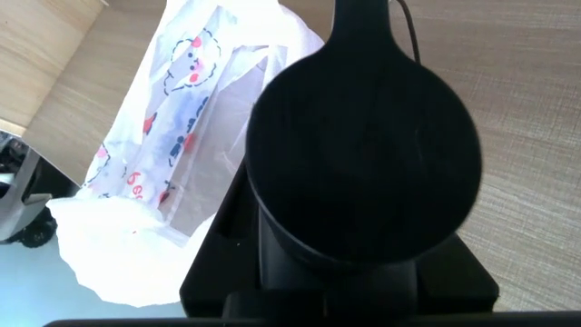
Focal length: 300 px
If you measured from the camera, would pixel column 14, row 190 or pixel column 548, row 129 be closer? Format: JSON
Answer: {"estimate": "pixel column 548, row 129"}
Pixel column 506, row 108 or pixel column 21, row 116: which one is farther away from the camera? Format: JSON
Answer: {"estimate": "pixel column 21, row 116"}
How long would a straight line from pixel column 72, row 95 to pixel column 21, row 116 be? (Unit: cm) Format: JSON
Answer: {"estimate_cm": 12.4}
i need the depth for pixel column 72, row 95
(Unit: cm) Format: JSON
Answer: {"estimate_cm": 57.3}
Need depth of pixel column 54, row 33 from the camera. (Unit: cm) Format: JSON
Answer: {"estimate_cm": 59.0}
